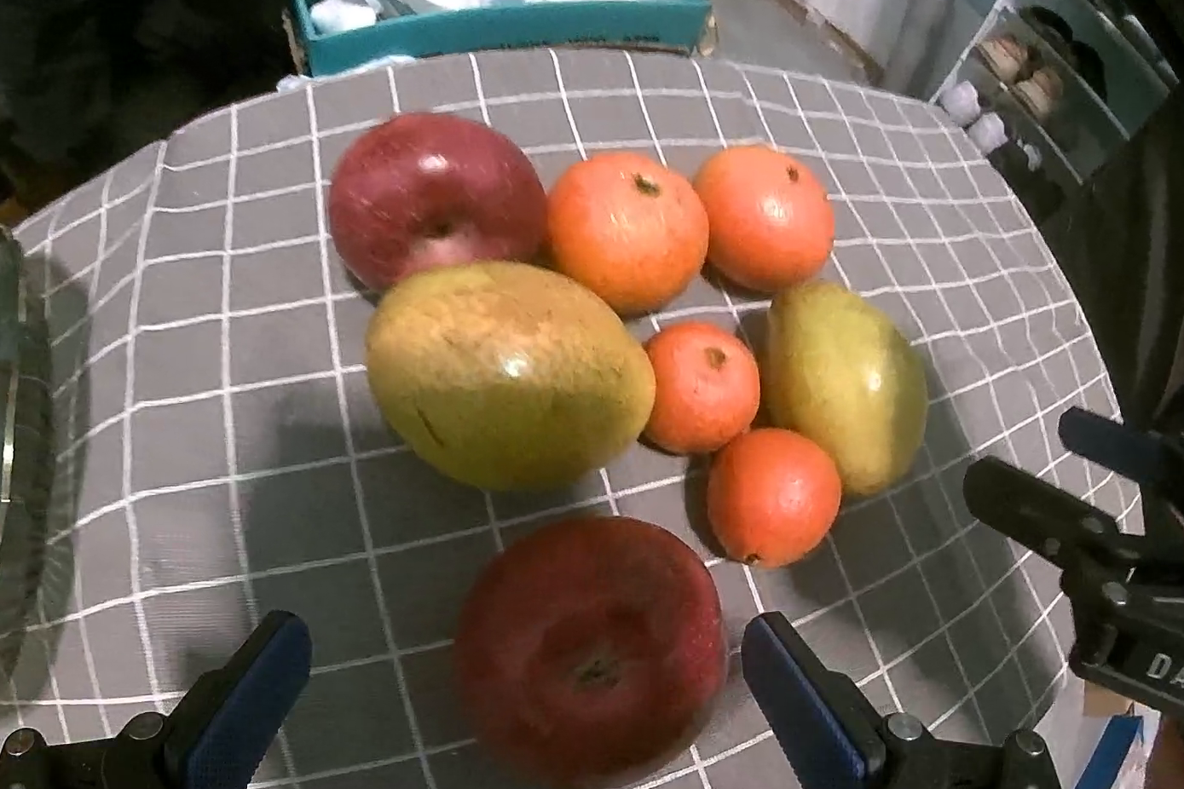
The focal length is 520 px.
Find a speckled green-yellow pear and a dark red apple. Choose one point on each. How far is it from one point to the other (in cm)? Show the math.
Speckled green-yellow pear: pixel (510, 378), depth: about 11.4 cm
Dark red apple: pixel (591, 640), depth: about 10.3 cm
Difference in the image plane: about 5.7 cm
Depth difference = 11.4 - 10.3 = 1.1 cm
Straight-line distance = sqrt(difference in the image plane^2 + depth difference^2) = sqrt(5.7^2 + 1.1^2) = 5.8 cm
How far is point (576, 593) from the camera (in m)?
0.106
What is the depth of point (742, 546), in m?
0.149
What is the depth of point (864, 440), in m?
0.144
